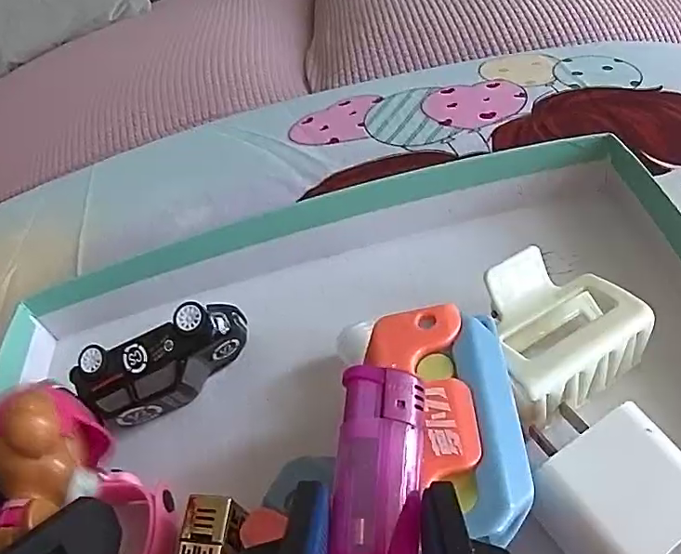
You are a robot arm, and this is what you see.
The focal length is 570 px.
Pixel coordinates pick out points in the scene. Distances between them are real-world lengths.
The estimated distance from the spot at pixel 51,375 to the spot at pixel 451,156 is 0.23 metres.
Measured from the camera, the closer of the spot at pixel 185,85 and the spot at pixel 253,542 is the spot at pixel 253,542.
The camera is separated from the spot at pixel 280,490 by 0.16 metres.
